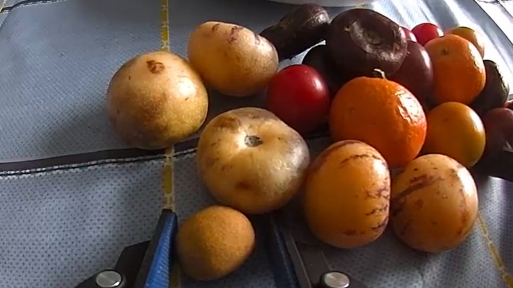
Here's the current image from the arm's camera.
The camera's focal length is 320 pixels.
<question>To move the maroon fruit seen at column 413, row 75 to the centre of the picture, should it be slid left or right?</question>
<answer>left</answer>
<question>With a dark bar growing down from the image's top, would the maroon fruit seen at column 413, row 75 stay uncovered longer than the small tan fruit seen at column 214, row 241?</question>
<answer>no</answer>
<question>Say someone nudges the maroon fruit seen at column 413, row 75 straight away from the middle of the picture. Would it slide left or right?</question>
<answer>right</answer>
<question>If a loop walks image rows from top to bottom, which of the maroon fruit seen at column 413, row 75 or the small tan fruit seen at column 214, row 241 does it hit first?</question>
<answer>the maroon fruit</answer>
